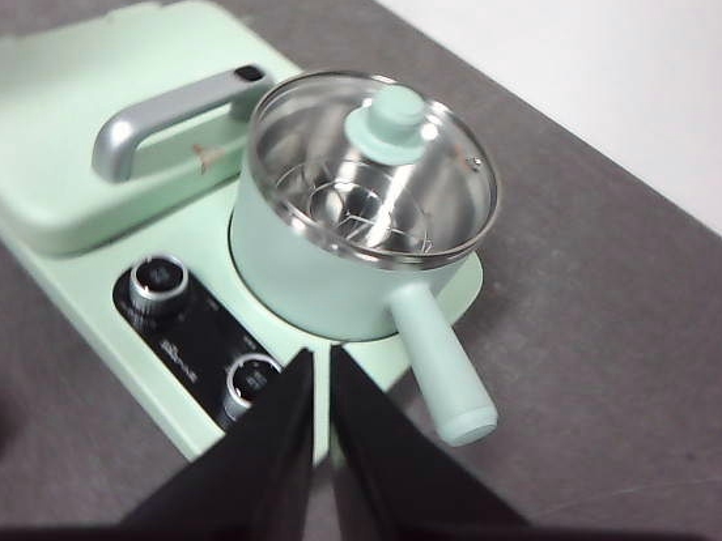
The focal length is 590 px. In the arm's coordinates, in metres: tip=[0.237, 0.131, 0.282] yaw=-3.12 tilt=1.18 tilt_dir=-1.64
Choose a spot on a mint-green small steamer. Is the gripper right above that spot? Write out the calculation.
Mint-green small steamer: pixel (284, 259)
Going straight down, the gripper lands: below the picture
Gap right in the picture ≈ 0.011 m
Gap up in the picture ≈ 0.157 m
Picture right, in the arm's axes = (cos(yaw), sin(yaw)) = (cos(-3.12), sin(-3.12)) = (-1.000, -0.022)
Picture up, in the arm's axes = (-sin(yaw), cos(yaw)) = (0.022, -1.000)
Move = gap right · picture right + gap up · picture up = 0.011 · (-1.000, -0.022) + 0.157 · (0.022, -1.000) = (-0.008, -0.157) m
Goal = tip + move = (0.237, 0.131) + (-0.008, -0.157) = (0.229, -0.026) m
Distance to move = √((-0.008)² + (-0.157)²) = 0.157 m
Lined up (within 0.02 m)? 0.157 ≥ 0.02, so no
